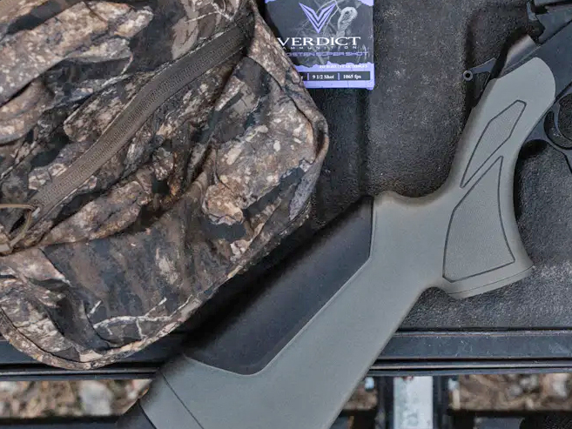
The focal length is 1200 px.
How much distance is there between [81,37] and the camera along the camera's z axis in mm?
1475

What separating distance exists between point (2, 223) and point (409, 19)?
63cm

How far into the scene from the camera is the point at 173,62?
155 cm

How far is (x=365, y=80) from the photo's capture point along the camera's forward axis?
173 centimetres

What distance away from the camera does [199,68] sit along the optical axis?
160 centimetres

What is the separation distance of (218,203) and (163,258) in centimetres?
10

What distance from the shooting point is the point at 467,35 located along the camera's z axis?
5.62ft

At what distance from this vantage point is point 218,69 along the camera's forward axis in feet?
5.34

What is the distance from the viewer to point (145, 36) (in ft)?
4.90

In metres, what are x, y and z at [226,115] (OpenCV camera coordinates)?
(-0.08, -0.14, 1.64)

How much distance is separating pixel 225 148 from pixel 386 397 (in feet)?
1.63

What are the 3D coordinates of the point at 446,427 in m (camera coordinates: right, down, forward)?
(0.25, 0.33, 1.87)

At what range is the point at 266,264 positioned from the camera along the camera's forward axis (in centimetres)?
177

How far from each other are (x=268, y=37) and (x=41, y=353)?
0.53 metres

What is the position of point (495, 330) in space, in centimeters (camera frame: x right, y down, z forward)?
(31, 17, 178)

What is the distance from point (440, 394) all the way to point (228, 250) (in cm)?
46

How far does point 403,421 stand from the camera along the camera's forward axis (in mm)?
1863

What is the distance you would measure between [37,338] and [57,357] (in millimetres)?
43

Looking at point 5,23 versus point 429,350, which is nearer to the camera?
point 5,23

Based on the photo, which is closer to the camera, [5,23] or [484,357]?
[5,23]
